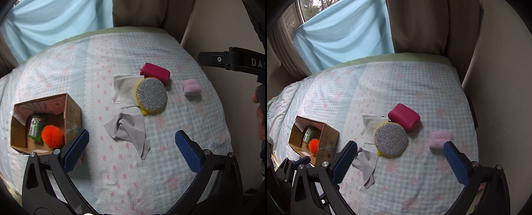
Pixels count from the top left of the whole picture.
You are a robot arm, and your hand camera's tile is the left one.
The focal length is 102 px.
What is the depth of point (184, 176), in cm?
21.7
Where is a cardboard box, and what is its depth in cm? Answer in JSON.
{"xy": [73, 112], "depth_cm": 24.6}
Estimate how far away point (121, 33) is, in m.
0.517
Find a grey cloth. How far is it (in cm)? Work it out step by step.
Location: (131, 130)
Edge pixels: (125, 140), (143, 116)
Apparent size = sqrt((143 - 125)^2 + (140 - 116)^2) = 30 px
Actual size ≈ 9.0 cm
Depth = focal length * actual size / apparent size = 102 * 9.0 / 30 = 30.6 cm
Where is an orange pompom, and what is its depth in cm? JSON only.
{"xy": [52, 135], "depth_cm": 21.2}
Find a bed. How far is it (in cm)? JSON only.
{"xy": [69, 69], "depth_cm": 38.8}
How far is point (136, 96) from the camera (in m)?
0.305
